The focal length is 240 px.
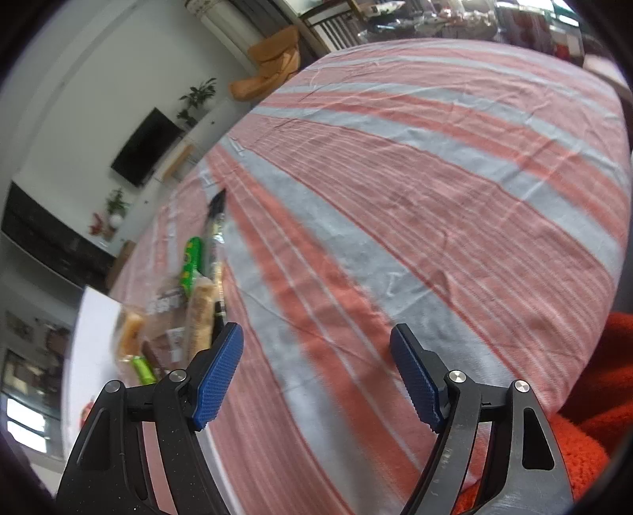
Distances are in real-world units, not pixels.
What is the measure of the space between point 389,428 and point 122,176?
3255 mm

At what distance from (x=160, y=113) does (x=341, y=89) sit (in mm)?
2769

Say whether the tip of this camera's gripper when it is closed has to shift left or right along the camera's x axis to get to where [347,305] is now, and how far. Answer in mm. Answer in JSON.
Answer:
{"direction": "right", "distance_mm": 19}

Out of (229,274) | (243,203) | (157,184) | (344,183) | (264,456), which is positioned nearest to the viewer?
(264,456)

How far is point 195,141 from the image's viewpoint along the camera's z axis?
2.228 m

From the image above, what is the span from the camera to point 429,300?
0.386 ft

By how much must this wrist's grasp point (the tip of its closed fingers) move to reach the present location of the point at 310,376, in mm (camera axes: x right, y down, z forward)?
(-3, 31, 4)

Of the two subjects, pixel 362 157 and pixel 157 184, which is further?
pixel 157 184

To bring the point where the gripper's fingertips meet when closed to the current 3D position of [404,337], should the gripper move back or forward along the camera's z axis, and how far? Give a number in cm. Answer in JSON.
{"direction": "back", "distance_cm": 3.1}

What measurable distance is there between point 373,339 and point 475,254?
2.90 inches

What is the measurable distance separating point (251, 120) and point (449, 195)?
481 mm

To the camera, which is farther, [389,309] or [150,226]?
[150,226]

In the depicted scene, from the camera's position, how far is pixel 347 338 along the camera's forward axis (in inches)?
5.24

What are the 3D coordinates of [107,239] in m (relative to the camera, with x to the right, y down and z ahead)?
(-2.664, -0.298, 2.333)

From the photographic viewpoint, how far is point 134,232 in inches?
94.93

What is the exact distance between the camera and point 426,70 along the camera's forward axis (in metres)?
0.224

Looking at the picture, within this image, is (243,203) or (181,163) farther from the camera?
(181,163)

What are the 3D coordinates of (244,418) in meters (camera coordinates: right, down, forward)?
(-0.048, 0.109, 0.140)

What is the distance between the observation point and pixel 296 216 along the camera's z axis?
21.0 centimetres

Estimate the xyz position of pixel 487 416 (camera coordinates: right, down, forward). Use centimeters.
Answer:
(5.9, 5.2, 5.4)

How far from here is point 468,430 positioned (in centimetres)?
4.4

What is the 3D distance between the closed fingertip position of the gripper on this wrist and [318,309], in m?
0.024

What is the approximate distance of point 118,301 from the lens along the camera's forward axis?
0.464 meters

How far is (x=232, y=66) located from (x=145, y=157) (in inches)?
56.70

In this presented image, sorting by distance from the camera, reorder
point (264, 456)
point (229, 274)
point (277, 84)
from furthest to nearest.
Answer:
point (277, 84) → point (229, 274) → point (264, 456)

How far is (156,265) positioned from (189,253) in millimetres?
185

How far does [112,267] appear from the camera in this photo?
2.232 m
